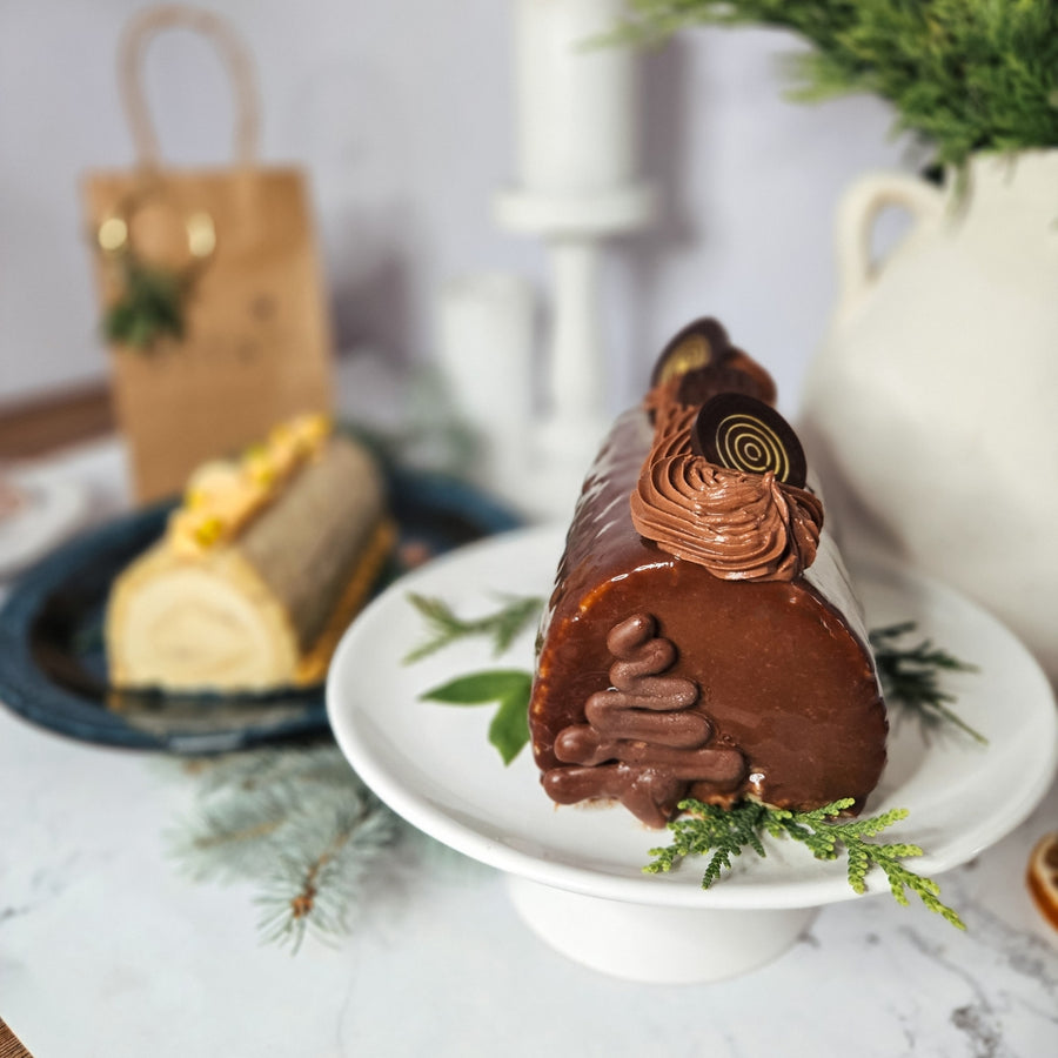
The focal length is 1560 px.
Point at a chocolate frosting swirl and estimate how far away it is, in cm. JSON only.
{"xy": [723, 513], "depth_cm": 37.9}
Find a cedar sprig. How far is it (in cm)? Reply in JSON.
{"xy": [803, 830], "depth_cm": 39.5}
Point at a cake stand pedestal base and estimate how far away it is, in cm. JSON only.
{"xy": [655, 933], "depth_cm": 42.1}
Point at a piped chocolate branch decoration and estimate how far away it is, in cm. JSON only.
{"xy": [642, 734], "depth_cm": 39.9}
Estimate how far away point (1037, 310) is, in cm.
47.4
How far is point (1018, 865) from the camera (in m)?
0.47
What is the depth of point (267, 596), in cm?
56.4
